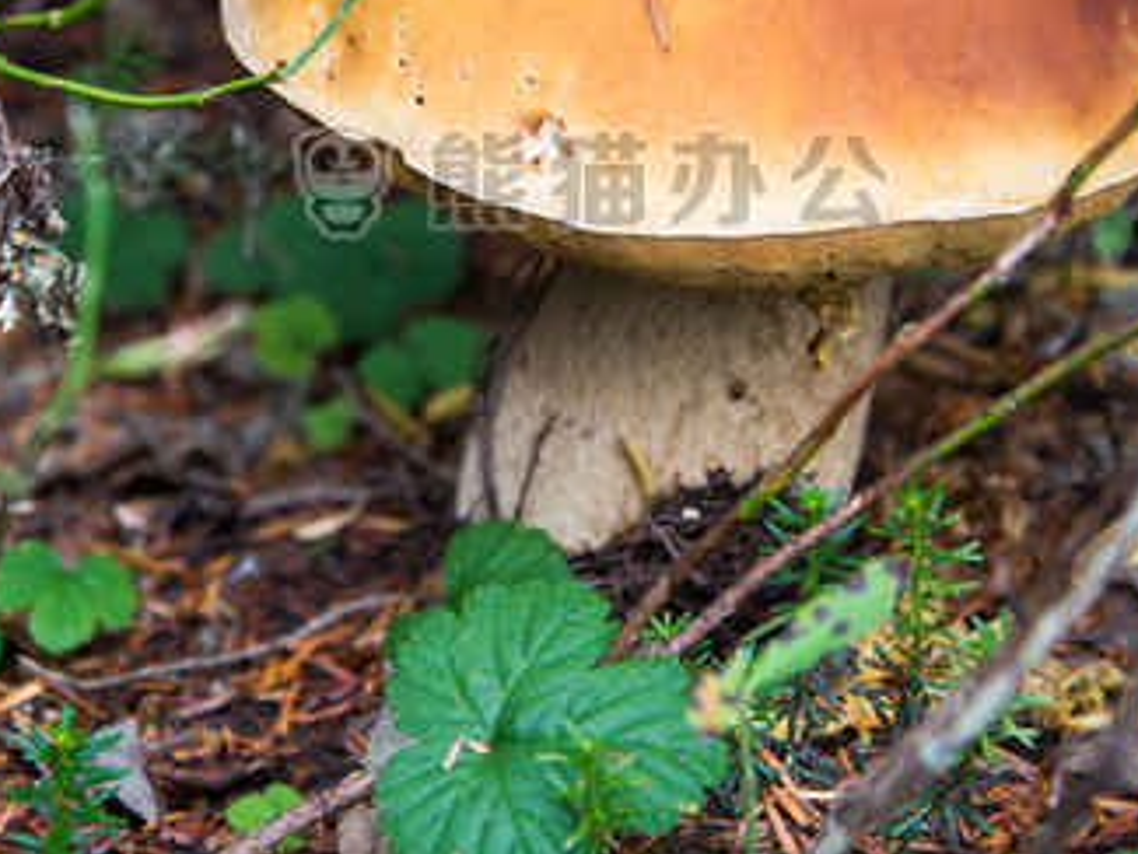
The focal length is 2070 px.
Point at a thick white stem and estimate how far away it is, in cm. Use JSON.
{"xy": [656, 400], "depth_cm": 34.8}
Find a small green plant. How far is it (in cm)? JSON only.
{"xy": [526, 736], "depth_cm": 26.9}
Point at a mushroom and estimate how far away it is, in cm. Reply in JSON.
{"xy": [740, 40], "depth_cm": 27.8}
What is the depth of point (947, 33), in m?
0.281
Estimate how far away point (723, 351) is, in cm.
34.5
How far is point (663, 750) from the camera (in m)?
0.263
